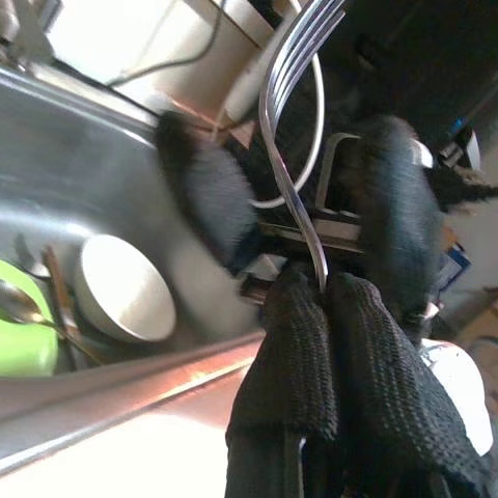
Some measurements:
Measured point to point, the spoon @ (x=23, y=310) and the white bowl @ (x=122, y=293) are 14.8 cm apart.
The width of the white bowl @ (x=122, y=293) is 15.6 cm.
In camera coordinates, the white bowl @ (x=122, y=293) has a depth of 57.0 cm.
The camera is separated from the spoon @ (x=23, y=310) by 43.6 cm.
